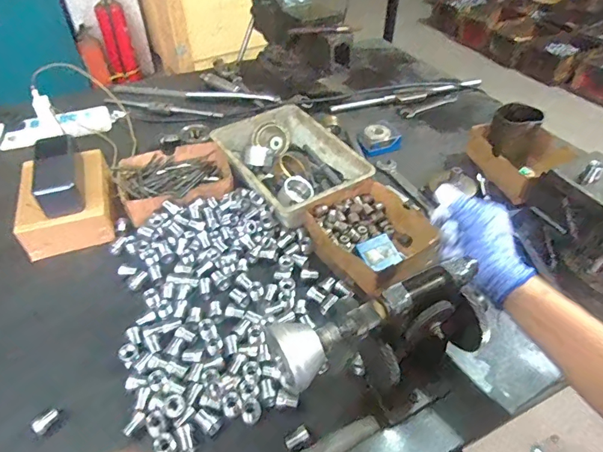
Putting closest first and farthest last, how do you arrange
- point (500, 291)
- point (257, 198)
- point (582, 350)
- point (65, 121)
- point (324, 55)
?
point (582, 350)
point (500, 291)
point (257, 198)
point (65, 121)
point (324, 55)

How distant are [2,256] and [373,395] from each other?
540 millimetres

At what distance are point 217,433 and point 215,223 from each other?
1.010ft

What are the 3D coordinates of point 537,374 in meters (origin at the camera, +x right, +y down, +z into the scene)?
(0.273, 0.173, 0.492)

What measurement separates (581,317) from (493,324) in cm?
14.1

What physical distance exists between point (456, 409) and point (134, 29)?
2.37 meters

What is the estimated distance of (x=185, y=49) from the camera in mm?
2092

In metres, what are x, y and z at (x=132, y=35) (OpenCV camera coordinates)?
(-0.885, -0.997, 2.223)

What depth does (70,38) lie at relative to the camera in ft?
6.63

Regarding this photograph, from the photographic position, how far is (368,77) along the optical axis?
42.28 inches

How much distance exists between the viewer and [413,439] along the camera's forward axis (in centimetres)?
43.9

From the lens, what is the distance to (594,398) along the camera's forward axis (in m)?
0.38

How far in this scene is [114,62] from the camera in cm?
216.3

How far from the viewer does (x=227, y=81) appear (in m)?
0.96

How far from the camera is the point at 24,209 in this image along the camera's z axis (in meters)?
0.60

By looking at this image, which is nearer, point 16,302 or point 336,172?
point 16,302

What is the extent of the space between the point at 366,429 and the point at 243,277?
24.2cm

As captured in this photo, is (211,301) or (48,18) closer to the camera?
(211,301)

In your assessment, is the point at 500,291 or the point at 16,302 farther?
the point at 16,302

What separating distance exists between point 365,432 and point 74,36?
7.495ft

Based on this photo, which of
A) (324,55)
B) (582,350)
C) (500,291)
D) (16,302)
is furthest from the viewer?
(324,55)

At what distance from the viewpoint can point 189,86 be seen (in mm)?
999

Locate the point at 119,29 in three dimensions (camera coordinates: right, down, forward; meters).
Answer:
(-0.914, -0.985, 2.130)
